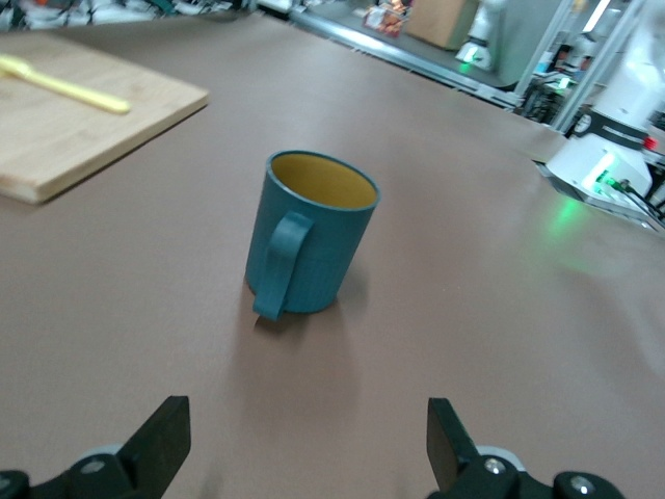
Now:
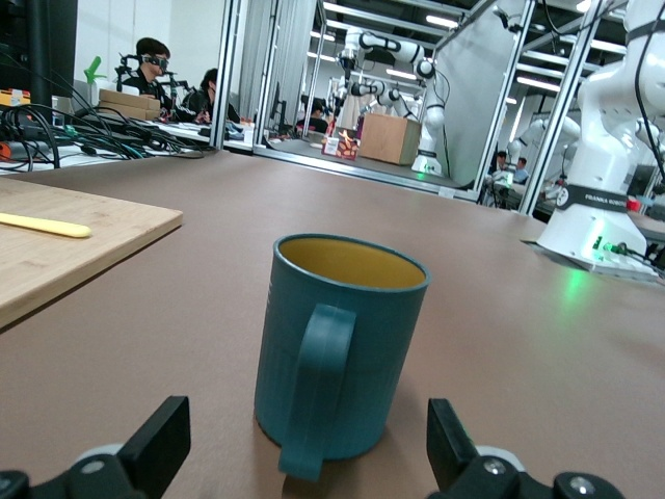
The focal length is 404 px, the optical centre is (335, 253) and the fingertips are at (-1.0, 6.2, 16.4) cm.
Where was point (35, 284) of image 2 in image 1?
[89, 154]
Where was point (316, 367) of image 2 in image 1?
[279, 252]
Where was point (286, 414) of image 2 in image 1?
[259, 276]
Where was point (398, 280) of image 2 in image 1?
[352, 200]
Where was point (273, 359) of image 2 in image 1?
[259, 239]
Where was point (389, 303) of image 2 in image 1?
[339, 217]
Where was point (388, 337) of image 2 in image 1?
[336, 240]
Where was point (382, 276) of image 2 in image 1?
[342, 195]
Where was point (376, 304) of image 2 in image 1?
[329, 217]
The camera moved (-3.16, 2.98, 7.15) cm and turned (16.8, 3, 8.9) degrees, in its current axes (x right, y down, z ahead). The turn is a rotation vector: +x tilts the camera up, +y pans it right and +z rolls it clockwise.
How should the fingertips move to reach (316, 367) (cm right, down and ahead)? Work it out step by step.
Match in image 1: (279, 252)
Lens distortion: small
Without the rotation = (279, 252) rotated by (-16.8, -3, -8.9) degrees = (264, 385)
Shift in x = 264 − 316 = -52 px
Pixels from centre = 264 − 335 = -71 px
Depth = (focal length × move right − pixels from centre × move ahead) / shift = (404 × (-3.16) − (-71) × 7.15) / (-52) = (-1276.64 − (-507.65)) / (-52) = -768.99 / (-52) = 14.8 cm
Right of the camera = (x − centre x) × depth / focal length = (316 − 335) × 14.8 / 404 = -0.7 cm
Down from the camera = (y − centre y) × depth / focal length = (367 − 253) × 14.8 / 404 = 4.2 cm
From the fingertips = (right, down, depth) − fingertips = (-0.7, 4.2, 14.8) − (-1.0, 6.2, 16.4) = (0.3, -2.0, -1.6) cm
Between the fingers? no
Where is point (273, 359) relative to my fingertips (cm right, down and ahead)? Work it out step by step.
Match in image 1: (259, 239)
Lens distortion: small
Without the rotation = (259, 239) rotated by (-16.8, -3, -8.9) degrees = (242, 374)
Shift in x = 242 − 273 = -31 px
Pixels from centre = 242 − 335 = -93 px
Depth = (focal length × move right − pixels from centre × move ahead) / shift = (404 × (-3.16) − (-93) × 7.15) / (-31) = (-1276.64 − (-664.95)) / (-31) = -611.69 / (-31) = 19.7 cm
Right of the camera = (x − centre x) × depth / focal length = (273 − 335) × 19.7 / 404 = -3.0 cm
Down from the camera = (y − centre y) × depth / focal length = (359 − 253) × 19.7 / 404 = 5.2 cm
From the fingertips = (right, down, depth) − fingertips = (-3.0, 5.2, 19.7) − (-1.0, 6.2, 16.4) = (-2.0, -1.0, 3.3) cm
Between the fingers? no
